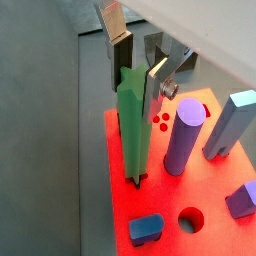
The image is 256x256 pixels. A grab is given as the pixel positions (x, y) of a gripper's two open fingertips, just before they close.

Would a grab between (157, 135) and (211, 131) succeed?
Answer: Yes

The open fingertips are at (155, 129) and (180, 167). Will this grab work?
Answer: No

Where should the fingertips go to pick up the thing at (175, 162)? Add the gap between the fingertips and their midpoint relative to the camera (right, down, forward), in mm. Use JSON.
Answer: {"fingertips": [[165, 122], [206, 142]], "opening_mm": 54, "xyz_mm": [78, 3, 205]}

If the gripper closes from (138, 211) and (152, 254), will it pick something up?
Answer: Yes

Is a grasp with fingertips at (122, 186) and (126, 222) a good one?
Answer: No

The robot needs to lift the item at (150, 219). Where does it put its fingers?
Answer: [[141, 212], [149, 254]]

